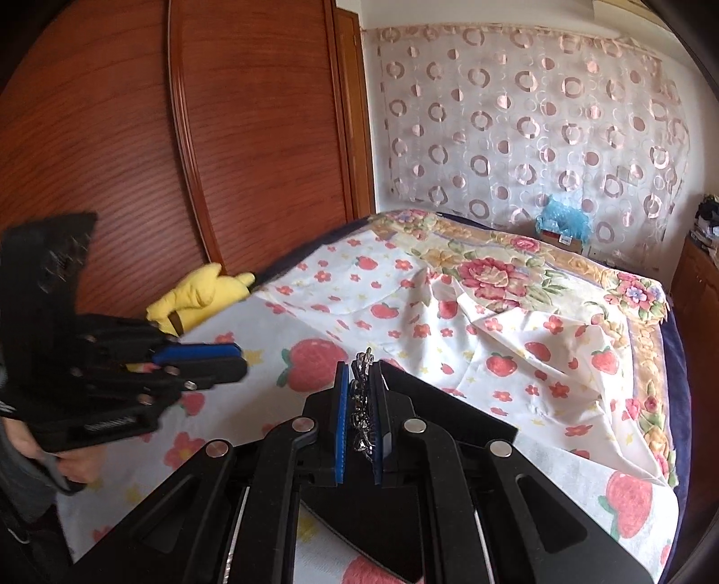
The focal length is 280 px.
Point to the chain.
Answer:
(362,404)

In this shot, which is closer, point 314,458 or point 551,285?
point 314,458

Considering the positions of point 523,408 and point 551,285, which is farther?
point 551,285

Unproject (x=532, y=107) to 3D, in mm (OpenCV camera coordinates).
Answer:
(1064, -1195, 1116)

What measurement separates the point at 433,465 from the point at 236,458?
0.057 m

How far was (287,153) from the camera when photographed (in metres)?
0.904

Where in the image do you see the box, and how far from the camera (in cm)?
(450,404), 18.7 cm

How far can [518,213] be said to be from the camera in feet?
5.179

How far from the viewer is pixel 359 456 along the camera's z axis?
20.5cm

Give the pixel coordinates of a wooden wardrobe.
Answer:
(113, 135)

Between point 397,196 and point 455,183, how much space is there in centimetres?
51.9

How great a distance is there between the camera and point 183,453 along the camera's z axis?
21.0 centimetres

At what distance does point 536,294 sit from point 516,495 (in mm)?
926

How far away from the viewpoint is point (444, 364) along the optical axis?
593 mm

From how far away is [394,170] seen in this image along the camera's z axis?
6.536 feet

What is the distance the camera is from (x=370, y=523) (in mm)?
157

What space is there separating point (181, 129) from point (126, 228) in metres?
0.329

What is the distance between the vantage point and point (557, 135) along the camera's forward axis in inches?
44.08

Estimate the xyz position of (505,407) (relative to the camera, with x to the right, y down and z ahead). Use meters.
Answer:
(0.291, 0.206, 0.465)

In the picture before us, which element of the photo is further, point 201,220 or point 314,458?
point 201,220
